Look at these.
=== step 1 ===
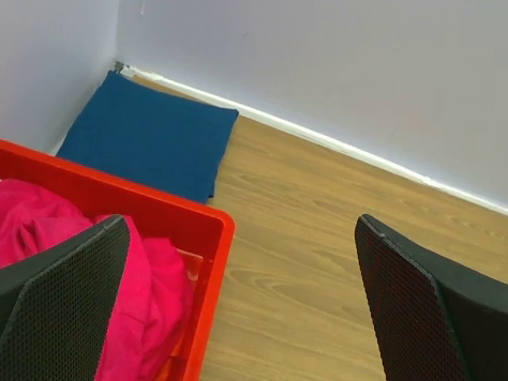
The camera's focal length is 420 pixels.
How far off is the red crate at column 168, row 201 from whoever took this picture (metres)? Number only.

0.48

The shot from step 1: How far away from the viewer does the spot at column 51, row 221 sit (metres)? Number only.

0.40

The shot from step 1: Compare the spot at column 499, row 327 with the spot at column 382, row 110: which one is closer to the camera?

spot at column 499, row 327

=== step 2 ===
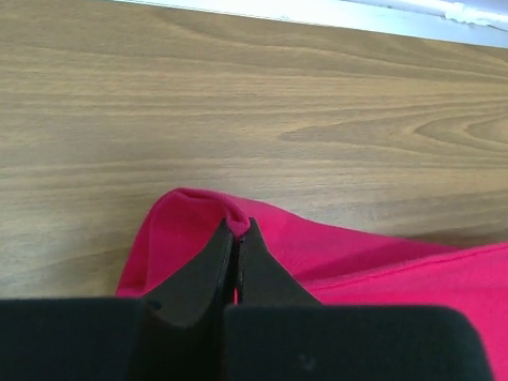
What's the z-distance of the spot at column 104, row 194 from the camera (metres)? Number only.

0.20

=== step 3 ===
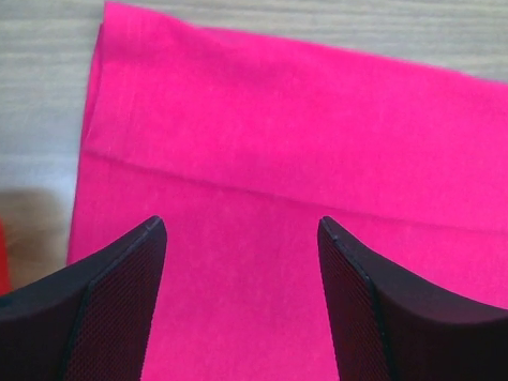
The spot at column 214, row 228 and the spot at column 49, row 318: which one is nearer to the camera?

spot at column 49, row 318

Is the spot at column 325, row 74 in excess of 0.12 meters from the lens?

yes

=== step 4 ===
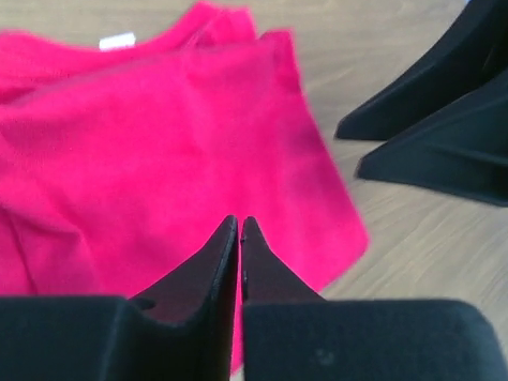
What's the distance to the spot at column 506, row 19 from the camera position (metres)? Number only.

0.21

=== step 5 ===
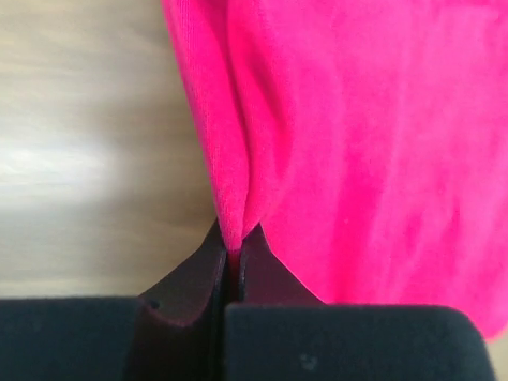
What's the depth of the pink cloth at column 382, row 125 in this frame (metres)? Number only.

0.23

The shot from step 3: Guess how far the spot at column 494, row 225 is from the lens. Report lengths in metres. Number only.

0.31

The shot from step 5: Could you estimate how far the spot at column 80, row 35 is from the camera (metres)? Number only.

0.20

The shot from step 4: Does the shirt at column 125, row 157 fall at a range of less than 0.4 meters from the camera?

yes

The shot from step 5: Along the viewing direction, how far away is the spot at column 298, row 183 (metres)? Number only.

0.21

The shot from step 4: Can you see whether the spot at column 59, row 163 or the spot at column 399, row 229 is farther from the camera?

spot at column 399, row 229

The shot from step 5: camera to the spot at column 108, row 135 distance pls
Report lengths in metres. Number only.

0.21

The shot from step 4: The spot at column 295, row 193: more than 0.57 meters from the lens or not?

no

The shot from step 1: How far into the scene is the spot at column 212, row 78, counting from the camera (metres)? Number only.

0.74

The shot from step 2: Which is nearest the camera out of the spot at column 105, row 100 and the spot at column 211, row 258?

spot at column 211, row 258

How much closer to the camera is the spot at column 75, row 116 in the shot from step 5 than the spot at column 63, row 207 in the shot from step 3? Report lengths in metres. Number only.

0.06

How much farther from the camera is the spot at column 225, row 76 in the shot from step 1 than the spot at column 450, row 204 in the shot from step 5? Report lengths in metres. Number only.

0.48

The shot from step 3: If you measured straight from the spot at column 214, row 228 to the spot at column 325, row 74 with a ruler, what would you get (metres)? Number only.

0.13

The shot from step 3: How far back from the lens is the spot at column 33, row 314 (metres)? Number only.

0.07

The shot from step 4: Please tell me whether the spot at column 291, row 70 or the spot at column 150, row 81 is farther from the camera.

spot at column 291, row 70

